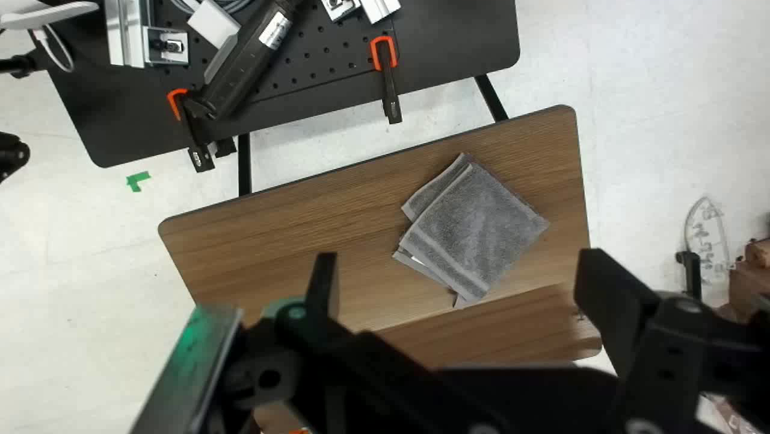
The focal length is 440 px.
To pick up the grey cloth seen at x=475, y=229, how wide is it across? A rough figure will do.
192 mm
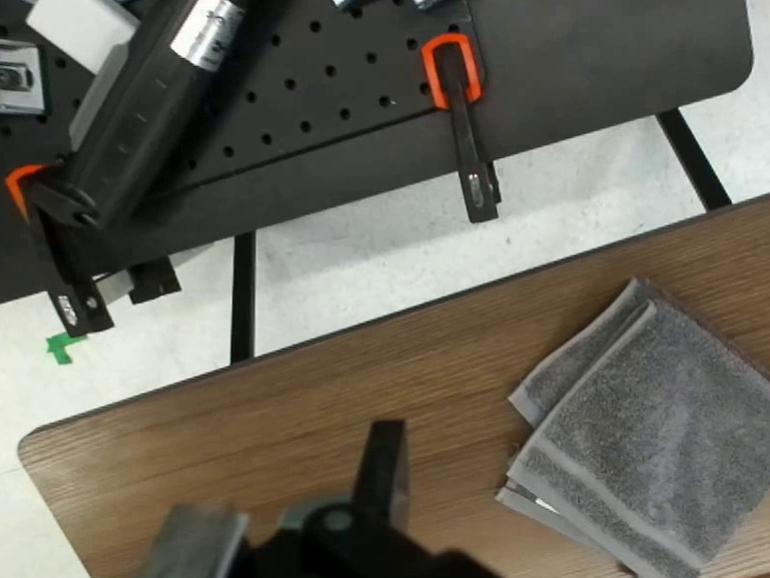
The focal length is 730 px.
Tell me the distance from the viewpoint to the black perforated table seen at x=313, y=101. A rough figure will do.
459 mm
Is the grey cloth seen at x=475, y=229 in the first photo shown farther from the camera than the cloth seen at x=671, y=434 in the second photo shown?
Yes
